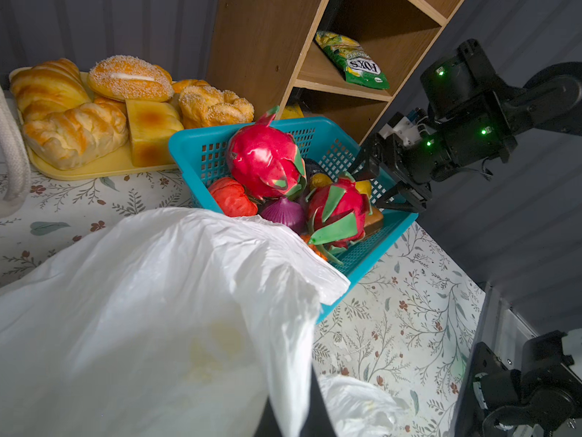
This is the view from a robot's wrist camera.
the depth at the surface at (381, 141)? Somewhere near 36.7cm.
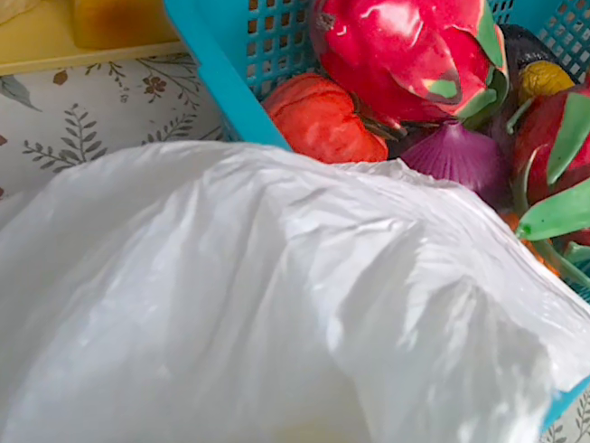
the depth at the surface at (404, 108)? Somewhere near 33.1cm.
